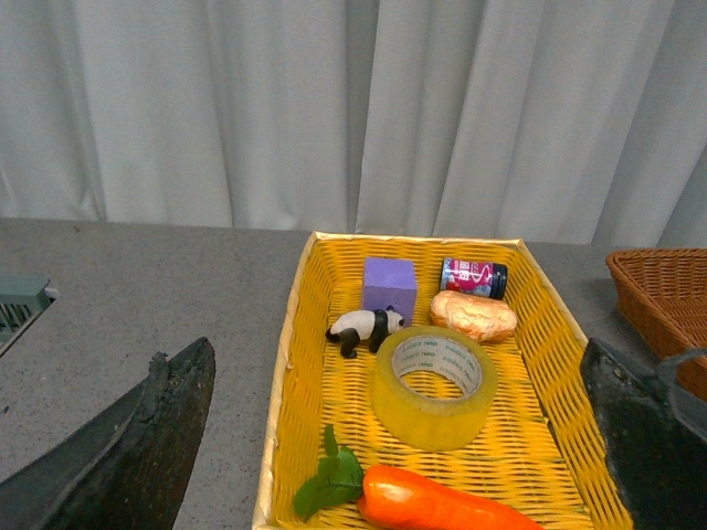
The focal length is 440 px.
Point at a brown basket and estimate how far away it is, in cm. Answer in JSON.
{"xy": [661, 282], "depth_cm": 59.2}
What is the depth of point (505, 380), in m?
0.464
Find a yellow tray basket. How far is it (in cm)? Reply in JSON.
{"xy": [536, 455], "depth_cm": 39.1}
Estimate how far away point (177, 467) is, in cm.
8.2
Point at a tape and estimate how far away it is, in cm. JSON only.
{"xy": [431, 424], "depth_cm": 36.9}
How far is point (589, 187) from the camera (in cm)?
68.7
